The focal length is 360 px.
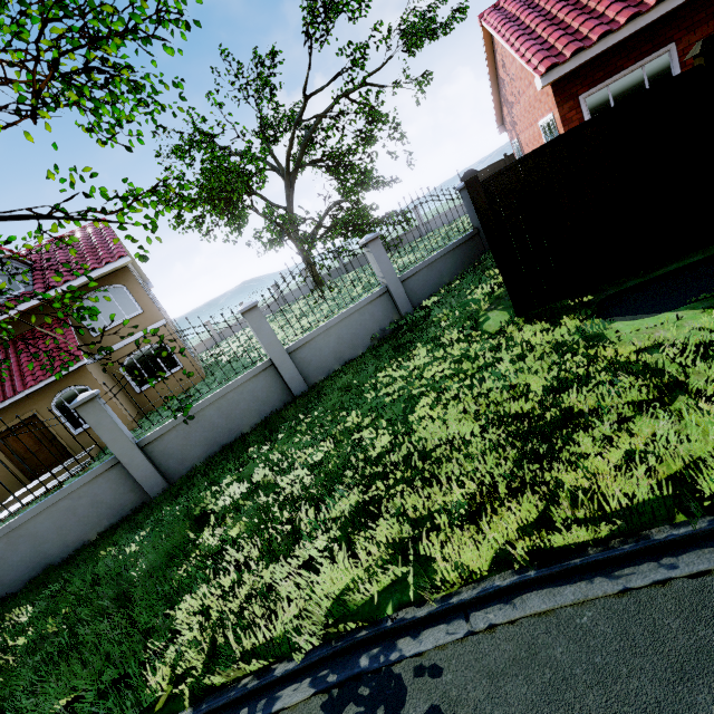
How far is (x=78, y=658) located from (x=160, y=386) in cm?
1415

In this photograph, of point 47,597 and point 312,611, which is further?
point 47,597

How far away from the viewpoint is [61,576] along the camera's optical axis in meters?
5.84

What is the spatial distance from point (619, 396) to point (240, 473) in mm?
5658

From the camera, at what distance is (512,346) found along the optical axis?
5.72 m

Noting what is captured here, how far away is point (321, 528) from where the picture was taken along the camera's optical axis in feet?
13.8

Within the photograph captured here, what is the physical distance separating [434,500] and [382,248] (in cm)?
716

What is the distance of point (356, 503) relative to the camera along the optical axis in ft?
13.5

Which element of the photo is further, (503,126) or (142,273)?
(142,273)

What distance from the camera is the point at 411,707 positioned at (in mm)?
2348

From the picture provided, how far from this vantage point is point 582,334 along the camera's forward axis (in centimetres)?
513

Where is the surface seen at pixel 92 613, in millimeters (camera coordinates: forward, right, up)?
(4688, -3479, -3362)

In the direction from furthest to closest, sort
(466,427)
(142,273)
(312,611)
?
1. (142,273)
2. (466,427)
3. (312,611)

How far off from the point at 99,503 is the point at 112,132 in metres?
6.96

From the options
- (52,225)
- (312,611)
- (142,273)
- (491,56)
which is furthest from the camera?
(142,273)

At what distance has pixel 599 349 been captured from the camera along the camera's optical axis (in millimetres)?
4562

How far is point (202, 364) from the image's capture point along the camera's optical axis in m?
23.3

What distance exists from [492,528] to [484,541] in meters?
0.15

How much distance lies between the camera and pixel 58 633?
4.80 metres

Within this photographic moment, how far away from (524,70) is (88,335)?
1888 centimetres

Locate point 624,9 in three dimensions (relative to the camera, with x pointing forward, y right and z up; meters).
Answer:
(8.01, 5.99, 7.80)

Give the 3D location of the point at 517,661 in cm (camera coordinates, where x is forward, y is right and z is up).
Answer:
(230, 103, -196)
